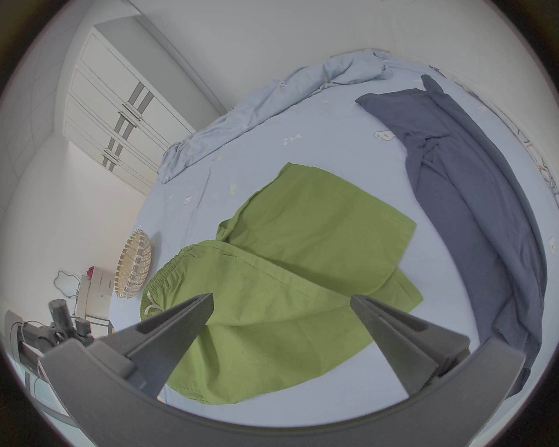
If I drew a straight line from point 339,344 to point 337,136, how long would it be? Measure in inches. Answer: 14.5in
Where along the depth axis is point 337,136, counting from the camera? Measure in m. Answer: 0.293m
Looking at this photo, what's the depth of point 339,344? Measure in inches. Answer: 5.1in
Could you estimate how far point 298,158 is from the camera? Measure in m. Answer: 0.312m
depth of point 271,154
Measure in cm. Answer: 36.7cm
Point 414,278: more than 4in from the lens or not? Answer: Yes
